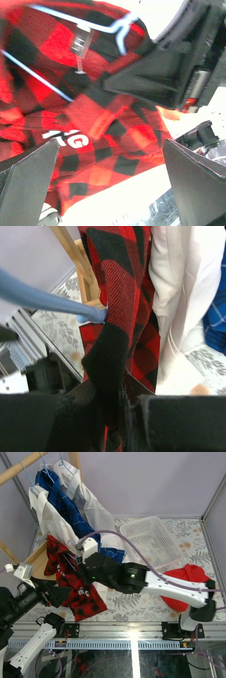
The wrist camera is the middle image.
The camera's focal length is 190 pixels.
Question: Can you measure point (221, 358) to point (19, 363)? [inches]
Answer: 22.0 in

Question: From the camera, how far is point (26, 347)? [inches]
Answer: 22.3 in

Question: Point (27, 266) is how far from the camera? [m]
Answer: 0.535 m

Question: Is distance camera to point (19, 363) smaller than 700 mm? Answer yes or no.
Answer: yes

